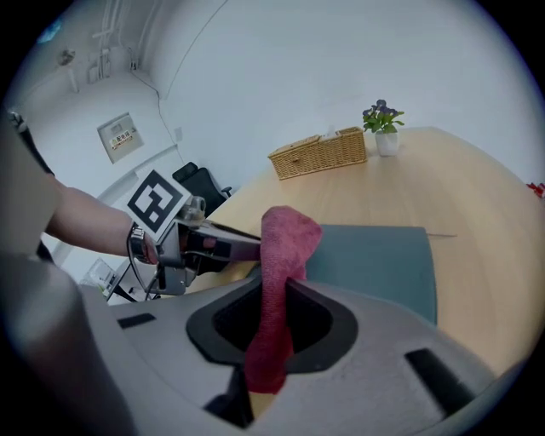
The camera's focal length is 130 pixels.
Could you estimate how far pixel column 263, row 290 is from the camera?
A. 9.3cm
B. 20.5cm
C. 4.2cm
A. 9.3cm
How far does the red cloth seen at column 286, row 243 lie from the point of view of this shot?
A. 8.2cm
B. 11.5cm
B. 11.5cm
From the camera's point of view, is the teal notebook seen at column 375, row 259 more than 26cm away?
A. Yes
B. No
B. No
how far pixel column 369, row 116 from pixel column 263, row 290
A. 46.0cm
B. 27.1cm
A. 46.0cm
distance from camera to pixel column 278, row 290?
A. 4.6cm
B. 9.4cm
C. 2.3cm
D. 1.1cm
B. 9.4cm
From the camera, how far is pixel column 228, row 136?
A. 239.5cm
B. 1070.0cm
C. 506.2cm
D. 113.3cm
D. 113.3cm
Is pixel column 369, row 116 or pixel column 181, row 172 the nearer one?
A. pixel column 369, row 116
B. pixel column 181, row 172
A. pixel column 369, row 116
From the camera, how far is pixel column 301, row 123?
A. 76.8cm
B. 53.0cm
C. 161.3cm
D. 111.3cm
A. 76.8cm
